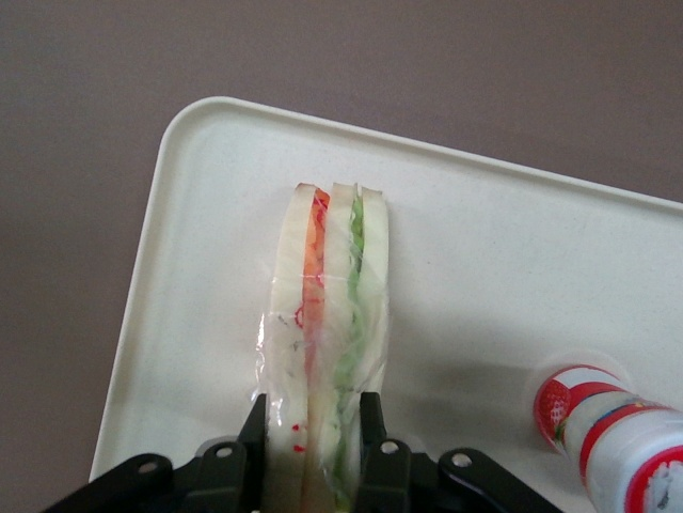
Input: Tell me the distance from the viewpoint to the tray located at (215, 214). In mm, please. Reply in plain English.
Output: Along the camera's viewing axis, the tray located at (215, 214) is 234 mm out.
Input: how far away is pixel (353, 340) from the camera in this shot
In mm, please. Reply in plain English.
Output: The camera is separated from pixel (353, 340) by 160 mm.
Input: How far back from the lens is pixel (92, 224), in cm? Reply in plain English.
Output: Measured from the camera, pixel (92, 224) is 24.4 cm away.
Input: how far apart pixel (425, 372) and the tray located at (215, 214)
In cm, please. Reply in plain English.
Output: Between pixel (425, 372) and the tray located at (215, 214), the distance is 14.7 cm.
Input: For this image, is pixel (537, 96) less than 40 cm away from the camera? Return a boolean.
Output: True
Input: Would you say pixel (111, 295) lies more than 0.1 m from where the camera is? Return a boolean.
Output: True
